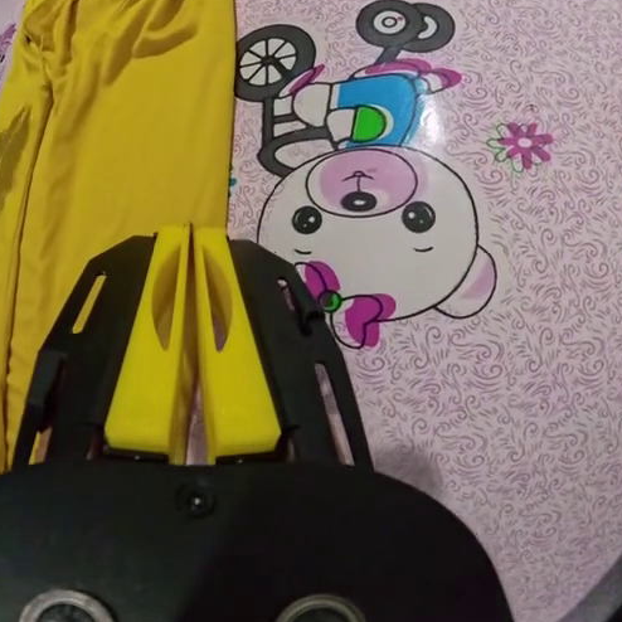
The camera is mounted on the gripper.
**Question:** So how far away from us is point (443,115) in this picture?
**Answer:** It's roughly 12.9 cm from the lens.

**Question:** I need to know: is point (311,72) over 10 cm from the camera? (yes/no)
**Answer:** yes

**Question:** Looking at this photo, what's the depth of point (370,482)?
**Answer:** Roughly 6.1 cm from the viewpoint.

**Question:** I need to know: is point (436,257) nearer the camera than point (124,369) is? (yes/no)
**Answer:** no

